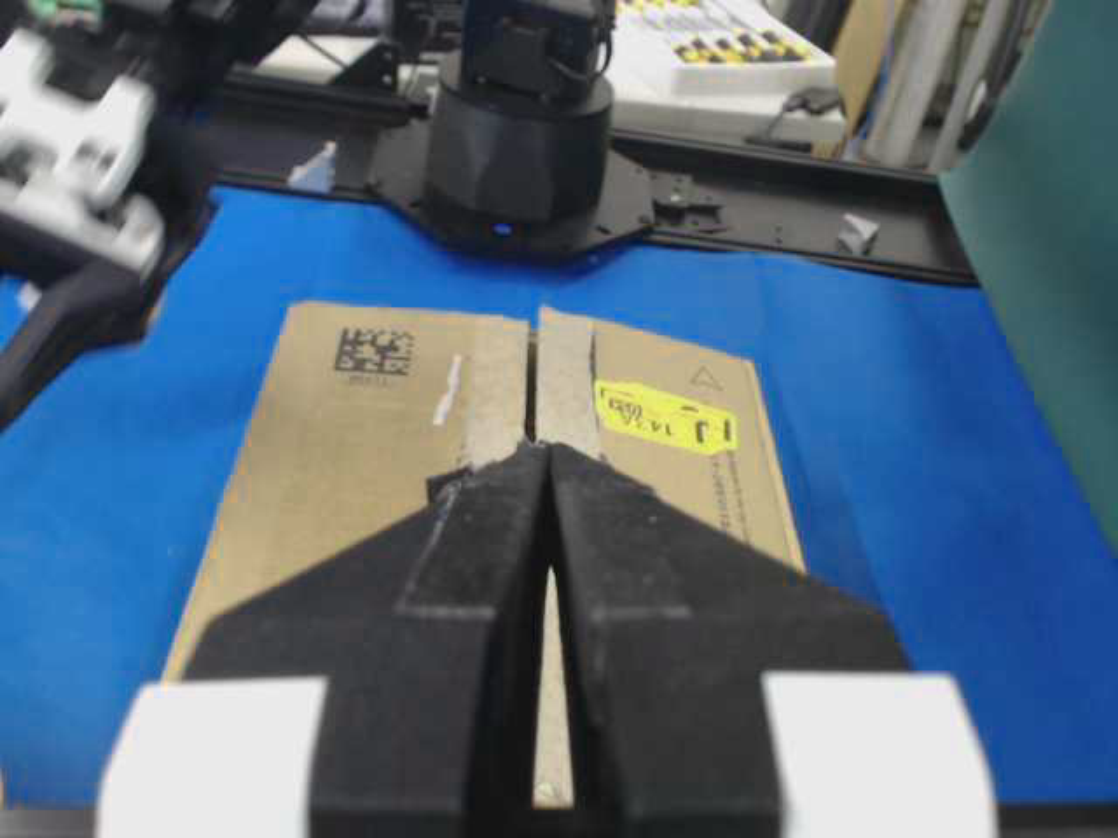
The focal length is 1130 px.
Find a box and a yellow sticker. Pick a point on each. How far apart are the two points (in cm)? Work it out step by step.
Box: at (334, 489), depth ≈ 40.3 cm
Yellow sticker: at (664, 416), depth ≈ 46.3 cm
Gap across the image ≈ 12.6 cm
Depth gap = 46.3 - 40.3 = 6.0 cm
Distance = sqrt(gap across the image^2 + depth gap^2) = sqrt(12.6^2 + 6.0^2) = 14.0 cm
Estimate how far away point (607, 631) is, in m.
0.09
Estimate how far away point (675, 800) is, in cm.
7.6
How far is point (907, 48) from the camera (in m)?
2.47
